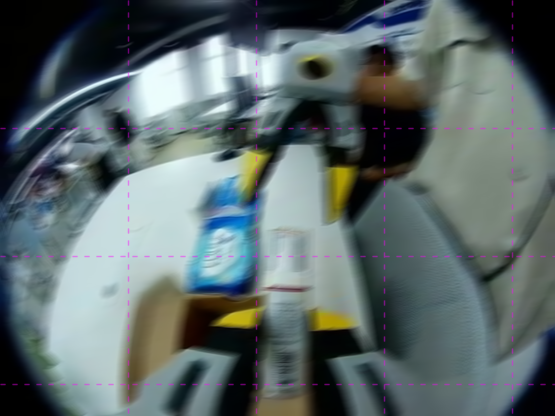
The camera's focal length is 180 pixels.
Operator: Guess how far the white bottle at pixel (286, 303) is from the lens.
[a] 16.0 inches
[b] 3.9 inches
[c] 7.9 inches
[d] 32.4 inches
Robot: b
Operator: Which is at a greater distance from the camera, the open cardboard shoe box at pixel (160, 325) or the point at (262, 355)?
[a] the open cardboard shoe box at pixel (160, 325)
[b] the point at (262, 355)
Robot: a
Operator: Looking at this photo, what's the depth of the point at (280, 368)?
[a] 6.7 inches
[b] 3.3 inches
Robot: b
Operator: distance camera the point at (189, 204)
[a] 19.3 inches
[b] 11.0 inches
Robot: a
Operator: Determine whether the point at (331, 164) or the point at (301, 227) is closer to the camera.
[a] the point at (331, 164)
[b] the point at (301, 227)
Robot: a
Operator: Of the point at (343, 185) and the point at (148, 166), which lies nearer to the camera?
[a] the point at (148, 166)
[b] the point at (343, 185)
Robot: b
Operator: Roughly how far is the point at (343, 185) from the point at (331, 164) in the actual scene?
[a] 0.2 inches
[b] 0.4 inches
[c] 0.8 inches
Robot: c
